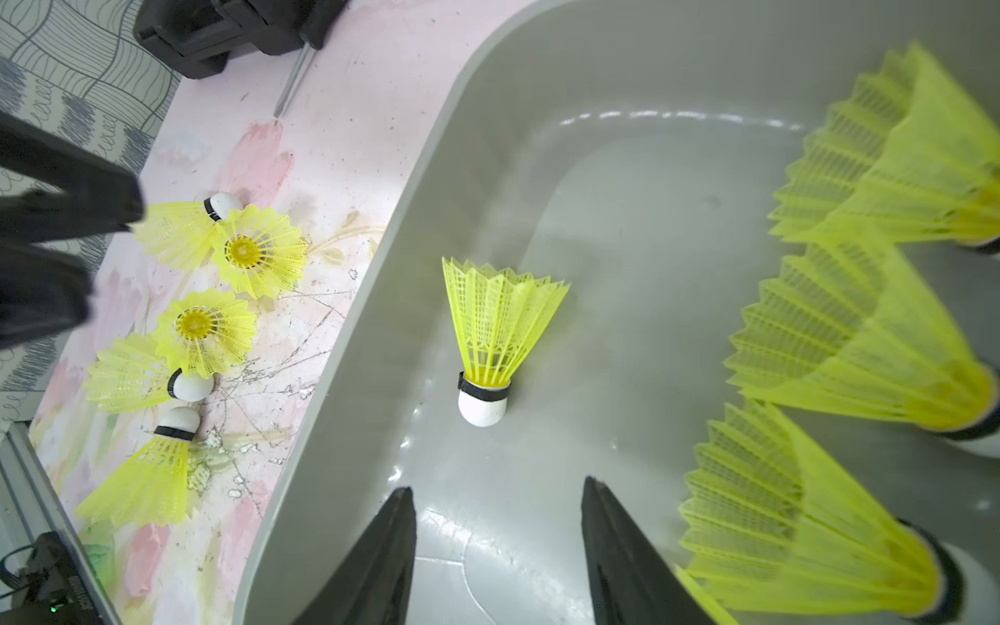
> If a pan meant to centre the near-end shuttlecock at pixel <206, 328> went the right way but far too far, which edge of the view would the near-end shuttlecock at pixel <206, 328> drift toward, right or left?
Options: right | left
right
> In the camera image, which side of the neon-yellow shuttlecock at pixel <258, 257>, right or left, is the one farther from the gripper?
Options: right | left
left
